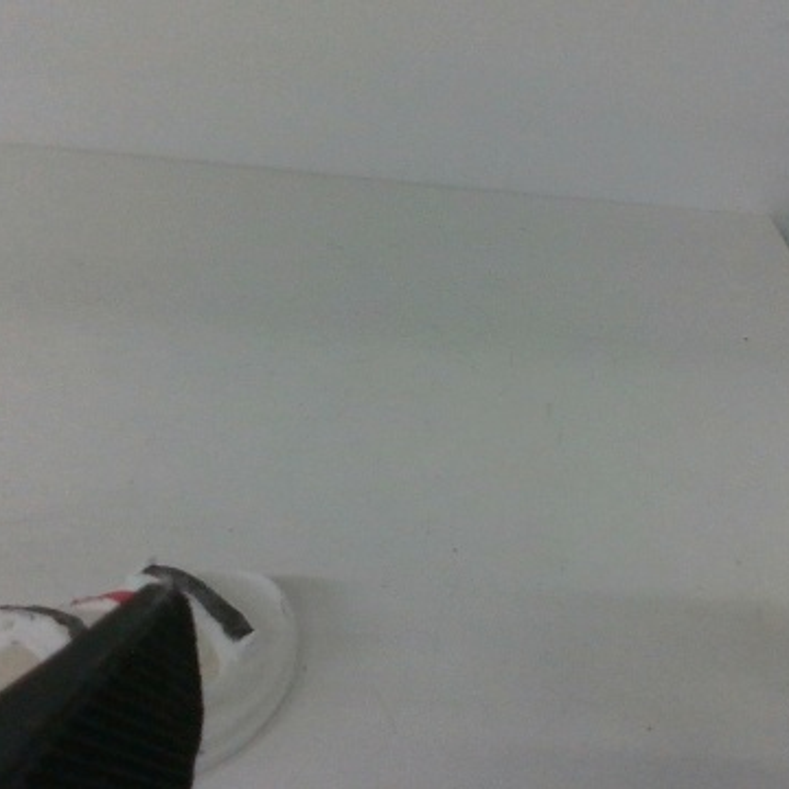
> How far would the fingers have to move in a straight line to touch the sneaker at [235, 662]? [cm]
18.5
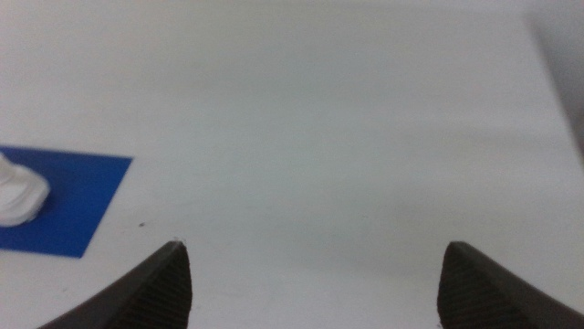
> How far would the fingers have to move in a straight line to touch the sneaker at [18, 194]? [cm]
29.5
